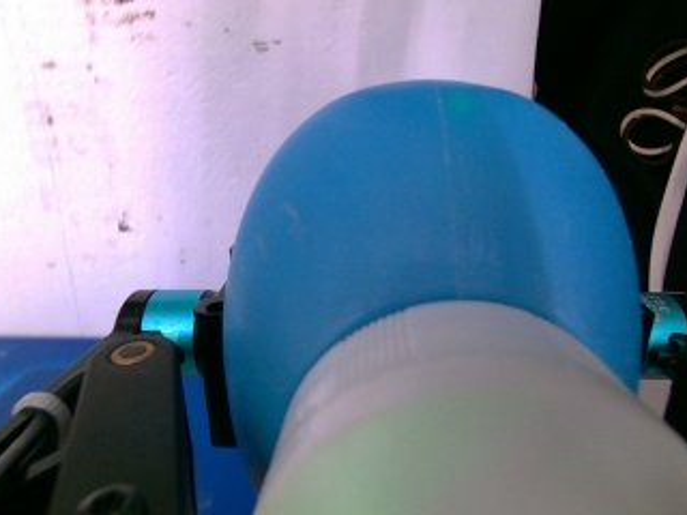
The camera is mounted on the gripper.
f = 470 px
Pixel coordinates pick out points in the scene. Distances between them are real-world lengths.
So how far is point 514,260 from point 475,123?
27 mm
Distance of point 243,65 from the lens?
276 mm
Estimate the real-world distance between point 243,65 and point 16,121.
143 mm
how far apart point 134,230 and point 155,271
30 mm
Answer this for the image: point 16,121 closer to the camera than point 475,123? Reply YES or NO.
NO
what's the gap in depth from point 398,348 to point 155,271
247 mm
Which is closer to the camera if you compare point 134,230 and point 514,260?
point 514,260
